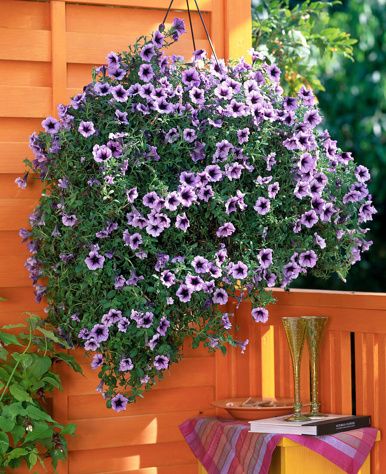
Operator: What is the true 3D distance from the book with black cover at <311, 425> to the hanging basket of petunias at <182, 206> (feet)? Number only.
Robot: 2
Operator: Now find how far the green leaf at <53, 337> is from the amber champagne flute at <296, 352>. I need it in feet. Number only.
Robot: 2
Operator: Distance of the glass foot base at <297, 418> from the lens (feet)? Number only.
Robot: 6
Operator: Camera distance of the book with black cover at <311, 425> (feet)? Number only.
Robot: 6
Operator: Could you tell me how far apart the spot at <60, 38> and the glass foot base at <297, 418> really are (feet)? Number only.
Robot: 4
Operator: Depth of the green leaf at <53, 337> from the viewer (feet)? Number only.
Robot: 6
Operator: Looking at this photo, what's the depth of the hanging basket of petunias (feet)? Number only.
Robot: 6
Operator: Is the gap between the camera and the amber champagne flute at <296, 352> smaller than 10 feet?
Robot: Yes.
